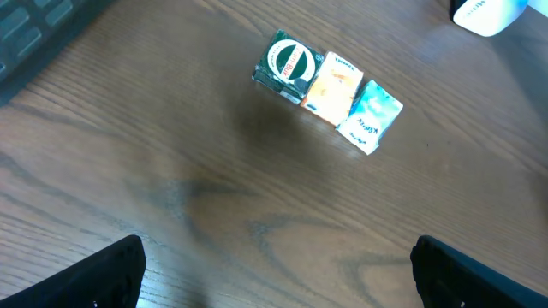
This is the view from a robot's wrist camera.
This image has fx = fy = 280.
Input: Ignore everything else; how wide is the green packet located at (288, 65)?
(1) 6 centimetres
(2) 3 centimetres
(3) 2 centimetres
Output: 1
Input: Give me the range from the camera to the green packet located at (288, 65).
(1) 55 centimetres
(2) 97 centimetres
(3) 173 centimetres
(4) 31 centimetres
Output: 4
